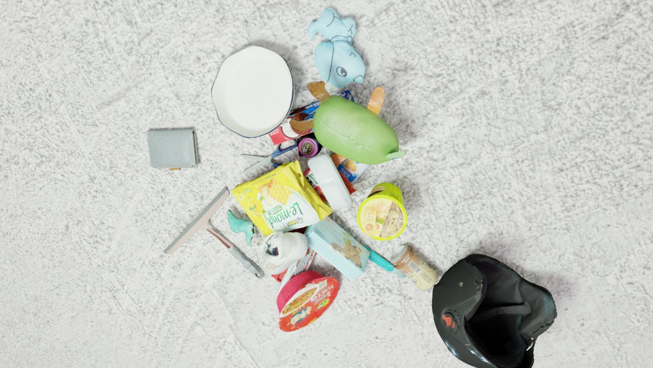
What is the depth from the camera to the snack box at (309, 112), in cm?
107.6
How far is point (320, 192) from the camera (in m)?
1.086
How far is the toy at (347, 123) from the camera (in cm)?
99.2
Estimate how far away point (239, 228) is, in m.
1.196
